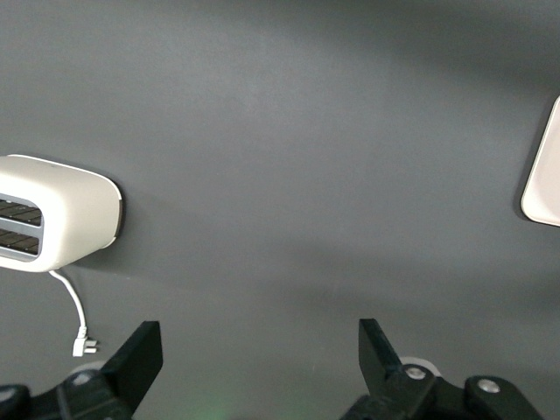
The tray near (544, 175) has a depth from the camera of 55.5cm.
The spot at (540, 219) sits 56.7cm from the camera.
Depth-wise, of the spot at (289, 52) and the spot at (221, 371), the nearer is the spot at (289, 52).
